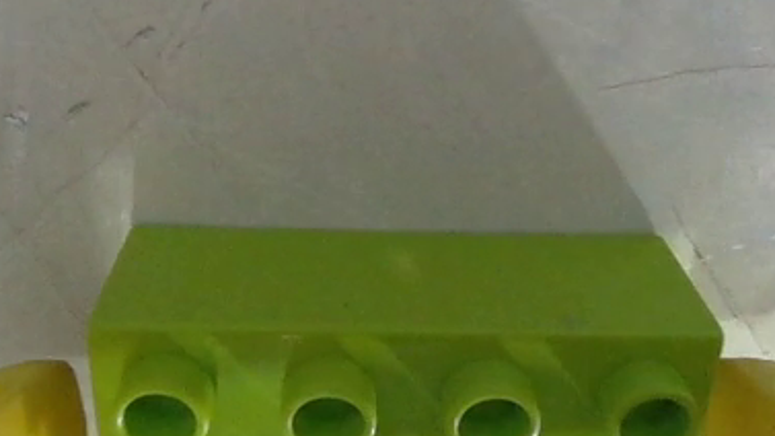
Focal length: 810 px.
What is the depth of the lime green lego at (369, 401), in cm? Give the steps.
Actual size ≈ 6.1 cm
Edge pixels: (94, 398), (703, 405)
Size in pixels = √((703 - 94)² + (405 - 398)²) = 609 px
Depth = focal length · actual size / size in pixels = 810 · 6.1 / 609 = 8.1 cm
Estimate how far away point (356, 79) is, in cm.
8.9
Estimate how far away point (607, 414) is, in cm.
8.1
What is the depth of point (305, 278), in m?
0.086
